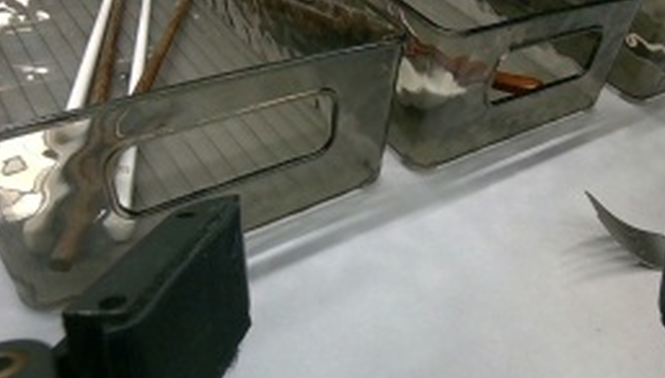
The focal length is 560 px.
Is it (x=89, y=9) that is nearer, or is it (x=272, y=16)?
(x=272, y=16)

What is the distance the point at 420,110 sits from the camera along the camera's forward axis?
0.255 meters

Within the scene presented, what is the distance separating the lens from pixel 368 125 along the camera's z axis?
9.27 inches

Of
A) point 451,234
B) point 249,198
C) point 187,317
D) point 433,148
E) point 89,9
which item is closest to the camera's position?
point 187,317

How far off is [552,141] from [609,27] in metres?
0.068

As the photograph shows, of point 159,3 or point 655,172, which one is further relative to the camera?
point 159,3

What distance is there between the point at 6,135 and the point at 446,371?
152 millimetres

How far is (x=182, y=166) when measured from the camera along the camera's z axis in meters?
0.264

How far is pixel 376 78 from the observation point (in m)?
0.220

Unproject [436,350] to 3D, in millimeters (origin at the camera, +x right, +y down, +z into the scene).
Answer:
(38, 59, 201)

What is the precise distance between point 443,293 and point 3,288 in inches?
6.20

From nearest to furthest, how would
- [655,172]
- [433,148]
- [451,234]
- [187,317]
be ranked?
[187,317], [451,234], [433,148], [655,172]

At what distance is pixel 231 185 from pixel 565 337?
140 mm

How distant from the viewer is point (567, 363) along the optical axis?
19.9 centimetres

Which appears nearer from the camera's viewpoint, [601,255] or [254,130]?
[601,255]

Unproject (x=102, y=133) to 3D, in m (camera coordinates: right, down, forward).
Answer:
(-0.065, -0.016, 0.172)

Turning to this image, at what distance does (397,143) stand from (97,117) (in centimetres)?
14.9

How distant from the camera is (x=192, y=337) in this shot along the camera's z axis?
0.263 feet

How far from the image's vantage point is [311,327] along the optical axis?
20.6 centimetres

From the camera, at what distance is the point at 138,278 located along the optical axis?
0.074m

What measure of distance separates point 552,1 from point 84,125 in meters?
0.294

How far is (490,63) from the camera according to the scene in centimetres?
24.7

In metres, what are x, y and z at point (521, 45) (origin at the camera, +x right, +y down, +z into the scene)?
(0.087, -0.066, 0.250)
